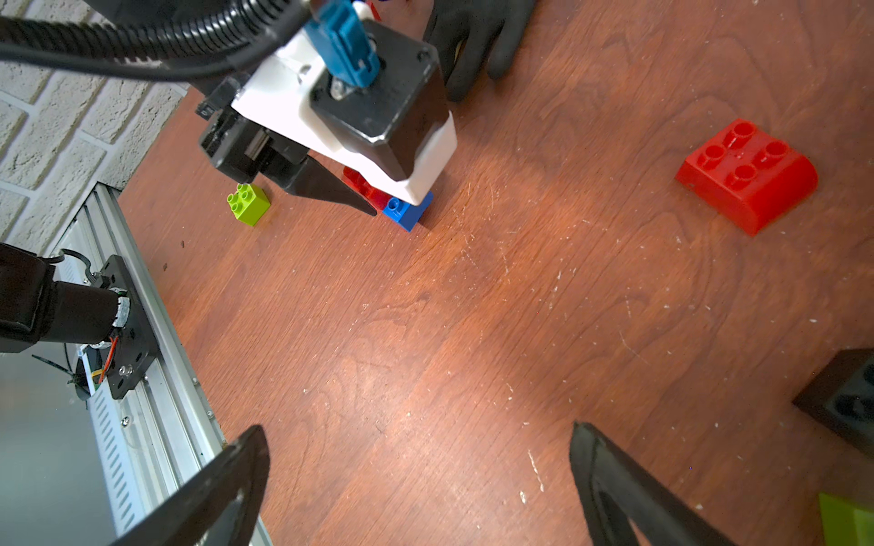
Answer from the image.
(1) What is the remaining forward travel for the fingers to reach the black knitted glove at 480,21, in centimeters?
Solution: 24.2 cm
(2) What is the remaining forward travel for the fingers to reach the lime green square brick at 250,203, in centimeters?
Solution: 24.5 cm
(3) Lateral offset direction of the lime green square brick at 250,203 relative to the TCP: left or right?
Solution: Left
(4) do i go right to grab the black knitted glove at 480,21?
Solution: Yes
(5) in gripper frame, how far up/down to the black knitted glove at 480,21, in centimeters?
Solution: Up by 14.4 cm
